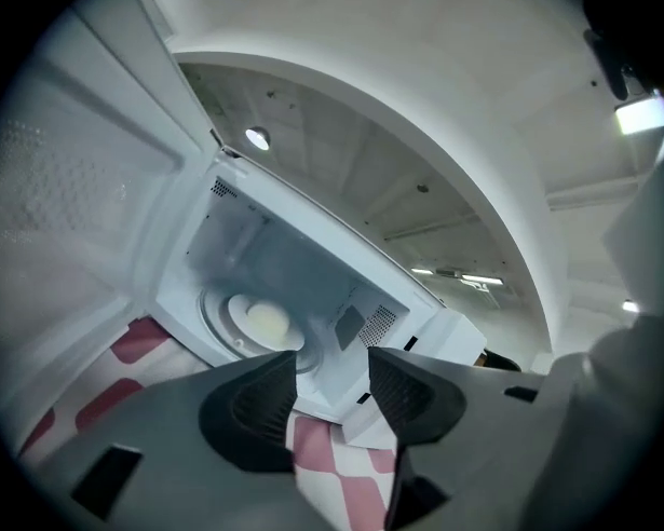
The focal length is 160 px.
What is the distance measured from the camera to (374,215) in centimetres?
524.0

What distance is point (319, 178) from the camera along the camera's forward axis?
16.659 ft

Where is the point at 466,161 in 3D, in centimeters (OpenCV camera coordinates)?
(108.3, -83.7, 96.1)

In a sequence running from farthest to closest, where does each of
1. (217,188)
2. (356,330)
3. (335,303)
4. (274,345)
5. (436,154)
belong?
1. (436,154)
2. (335,303)
3. (356,330)
4. (274,345)
5. (217,188)

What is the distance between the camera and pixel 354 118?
2.332 meters

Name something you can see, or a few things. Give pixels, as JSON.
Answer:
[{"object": "red-and-white checked cloth", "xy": [327, 464]}]

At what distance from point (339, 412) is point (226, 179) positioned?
33.9cm

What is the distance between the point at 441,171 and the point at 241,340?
64.82 inches

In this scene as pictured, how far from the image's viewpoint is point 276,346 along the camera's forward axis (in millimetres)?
235

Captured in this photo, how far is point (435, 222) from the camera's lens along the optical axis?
11.477ft

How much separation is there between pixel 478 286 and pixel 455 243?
1337mm

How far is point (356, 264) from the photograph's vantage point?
0.570 ft

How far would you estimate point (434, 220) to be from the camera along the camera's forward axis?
3510mm

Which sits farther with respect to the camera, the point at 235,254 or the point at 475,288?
the point at 475,288

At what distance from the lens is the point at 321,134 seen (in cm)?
314.0

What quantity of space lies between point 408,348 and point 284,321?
20.4 cm

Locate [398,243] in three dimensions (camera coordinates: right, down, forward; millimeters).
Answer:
(2438, -809, 5689)

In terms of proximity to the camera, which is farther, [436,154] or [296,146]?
[296,146]
